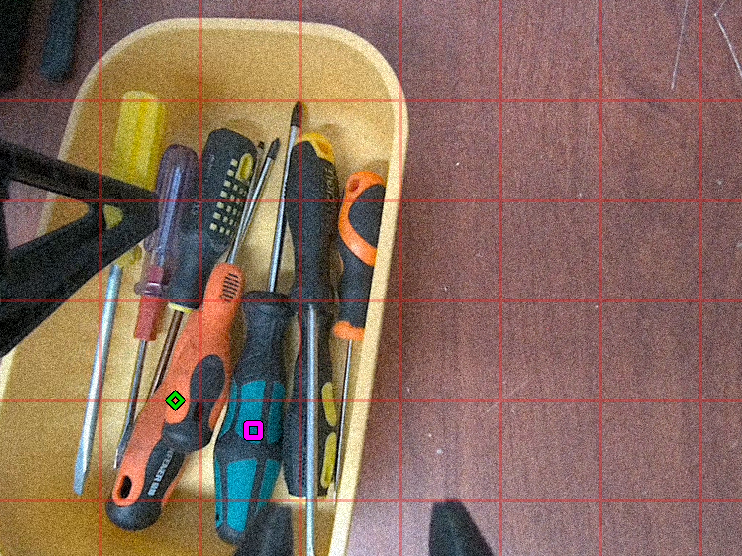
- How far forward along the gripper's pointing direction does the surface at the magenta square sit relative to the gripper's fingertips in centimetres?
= 10.2
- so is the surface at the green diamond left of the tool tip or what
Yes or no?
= yes
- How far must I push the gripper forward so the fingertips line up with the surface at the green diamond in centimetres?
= 10.4
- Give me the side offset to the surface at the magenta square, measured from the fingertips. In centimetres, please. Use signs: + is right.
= -5.3
